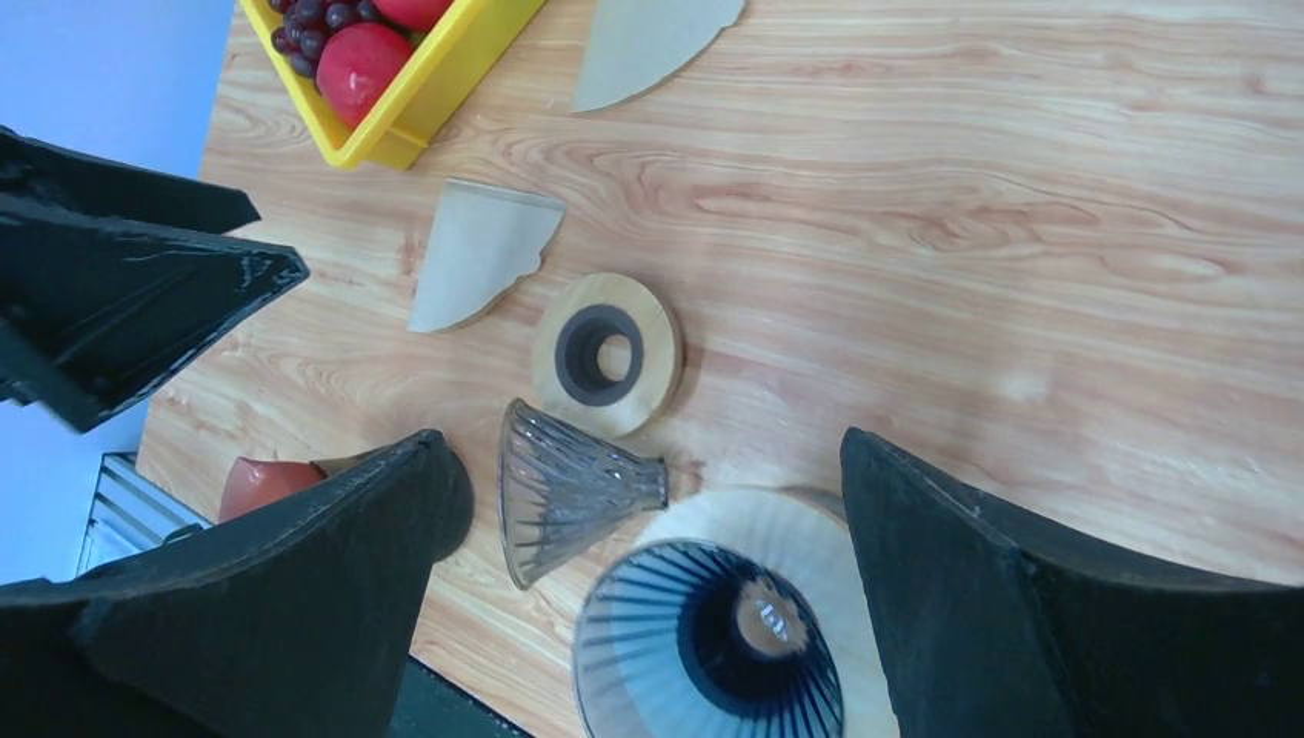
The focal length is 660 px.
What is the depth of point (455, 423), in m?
0.476
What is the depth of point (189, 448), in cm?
63.2
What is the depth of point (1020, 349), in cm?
31.4
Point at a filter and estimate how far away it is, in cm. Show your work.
Position in the image: (577, 485)
Edges: (516, 400), (598, 539)
Size in pixels = √((598 − 516)² + (539 − 400)²) = 161 px
Actual size ≈ 9.0 cm
Depth = focal length × actual size / size in pixels = 660 × 9.0 / 161 = 36.9 cm
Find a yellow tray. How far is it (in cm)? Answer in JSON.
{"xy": [468, 45], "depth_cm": 44.9}
